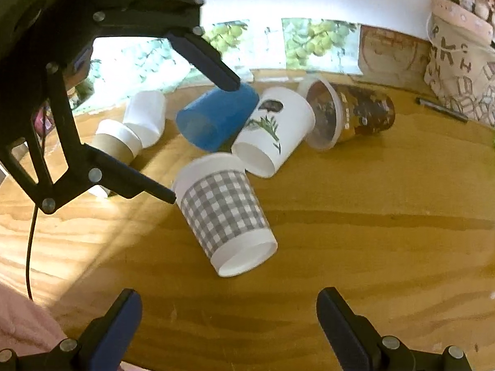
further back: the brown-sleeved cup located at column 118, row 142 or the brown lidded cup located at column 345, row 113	The brown-sleeved cup
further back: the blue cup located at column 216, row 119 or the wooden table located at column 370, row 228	The blue cup
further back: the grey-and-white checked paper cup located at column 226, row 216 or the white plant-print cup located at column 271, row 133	The white plant-print cup
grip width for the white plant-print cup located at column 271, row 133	0.057m
